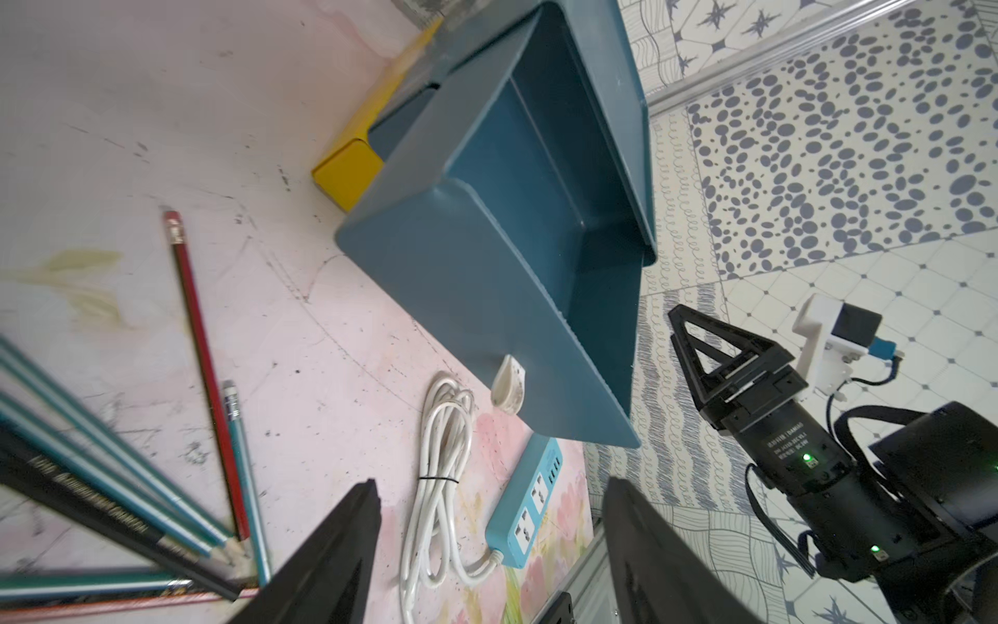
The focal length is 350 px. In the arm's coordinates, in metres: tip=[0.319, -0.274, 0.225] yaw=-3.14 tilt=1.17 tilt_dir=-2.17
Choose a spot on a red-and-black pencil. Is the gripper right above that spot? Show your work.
Red-and-black pencil: at (174, 226)
Spot straight below the gripper: (214, 480)
Error right in the picture: about -0.059 m
Error up in the picture: about 0.133 m
Picture right, in the arm's axes = (cos(yaw), sin(yaw)) = (cos(-3.14), sin(-3.14)) = (-1.000, -0.002)
Picture up, in the arm's axes = (-sin(yaw), cos(yaw)) = (0.002, -1.000)
Move = error right * picture right + error up * picture up = -0.059 * (-1.000, -0.002) + 0.133 * (0.002, -1.000) = (0.059, -0.133) m
Target = tip + move = (0.319, -0.274) + (0.059, -0.133) = (0.378, -0.407) m
Length of the move = sqrt(0.059^2 + (-0.133)^2) = 0.145 m
Lined up (within 0.02 m)? 0.145 >= 0.02, so no
